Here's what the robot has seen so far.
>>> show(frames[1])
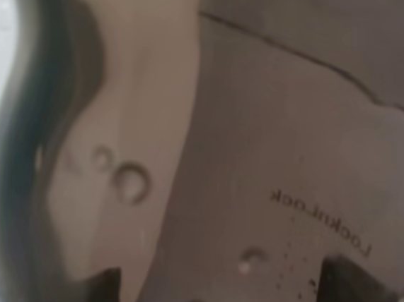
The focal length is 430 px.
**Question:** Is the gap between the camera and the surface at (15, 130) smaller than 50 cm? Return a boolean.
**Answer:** true

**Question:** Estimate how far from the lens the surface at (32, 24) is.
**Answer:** 23.9 cm

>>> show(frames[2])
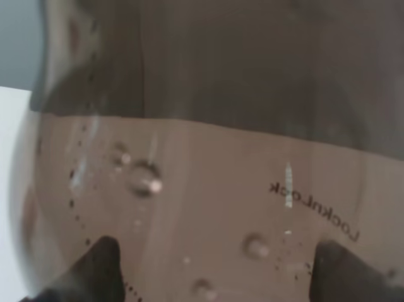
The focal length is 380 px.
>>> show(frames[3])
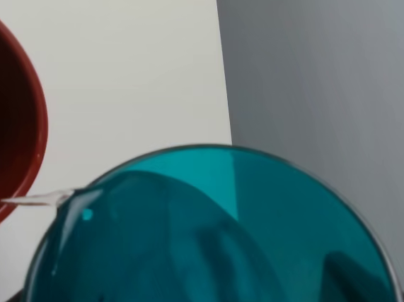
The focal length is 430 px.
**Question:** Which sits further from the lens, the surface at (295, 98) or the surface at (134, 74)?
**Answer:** the surface at (295, 98)

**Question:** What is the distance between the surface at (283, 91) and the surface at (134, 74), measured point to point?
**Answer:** 20.9 cm

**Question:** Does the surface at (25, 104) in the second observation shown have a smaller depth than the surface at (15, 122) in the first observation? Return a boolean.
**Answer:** false

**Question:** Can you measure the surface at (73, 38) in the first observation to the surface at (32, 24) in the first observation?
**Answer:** 2.3 cm

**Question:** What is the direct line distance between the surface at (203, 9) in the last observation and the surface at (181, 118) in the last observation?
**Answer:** 10.0 cm

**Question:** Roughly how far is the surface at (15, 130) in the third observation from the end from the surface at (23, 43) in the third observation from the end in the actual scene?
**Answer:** 4.9 cm

